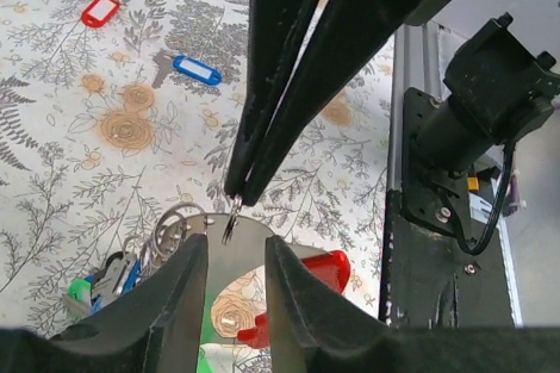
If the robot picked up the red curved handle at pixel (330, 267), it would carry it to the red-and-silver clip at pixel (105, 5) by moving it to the left in the frame.
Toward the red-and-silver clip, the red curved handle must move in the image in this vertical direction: up.
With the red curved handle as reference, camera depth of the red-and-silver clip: farther.
